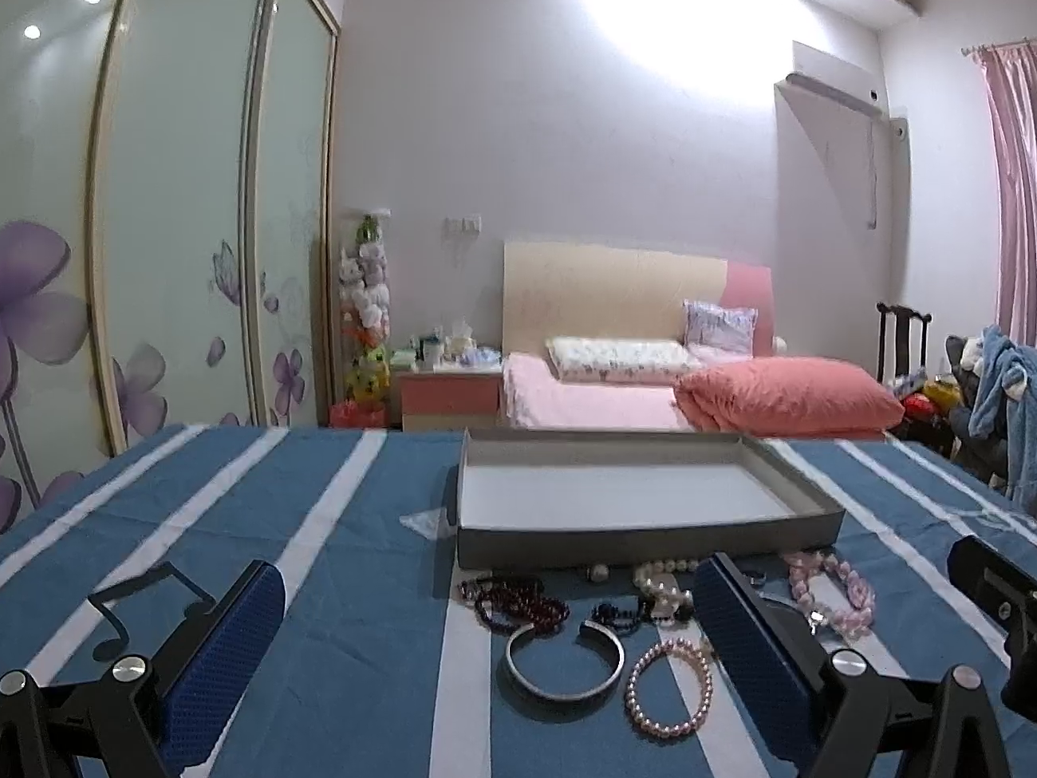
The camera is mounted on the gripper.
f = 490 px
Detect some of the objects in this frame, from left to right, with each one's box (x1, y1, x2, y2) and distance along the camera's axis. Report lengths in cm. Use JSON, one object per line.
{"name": "gray rectangular tray", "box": [457, 428, 845, 570], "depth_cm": 43.6}
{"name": "dark red bead bracelet", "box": [460, 575, 570, 635], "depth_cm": 29.5}
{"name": "white floral pillow", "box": [546, 337, 700, 385], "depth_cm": 201.1}
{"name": "white bead bracelet", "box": [633, 559, 700, 622], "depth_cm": 31.8}
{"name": "pink folded quilt", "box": [675, 357, 904, 438], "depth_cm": 125.7}
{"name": "white floral pillow", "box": [684, 300, 758, 357], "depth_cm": 224.4}

